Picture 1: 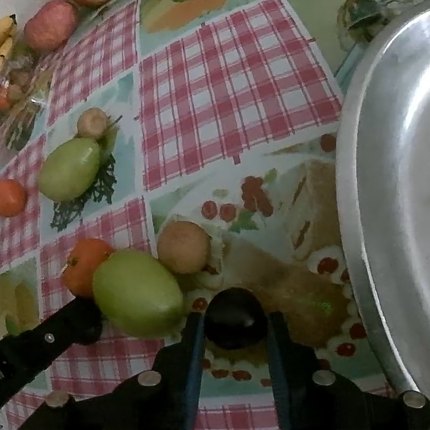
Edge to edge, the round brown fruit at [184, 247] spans 1.0 inches.
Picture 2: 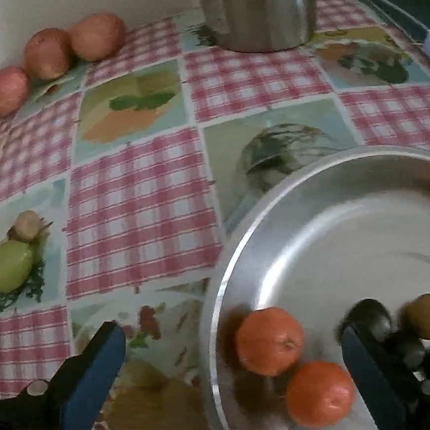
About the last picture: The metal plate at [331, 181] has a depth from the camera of 6.7 inches.
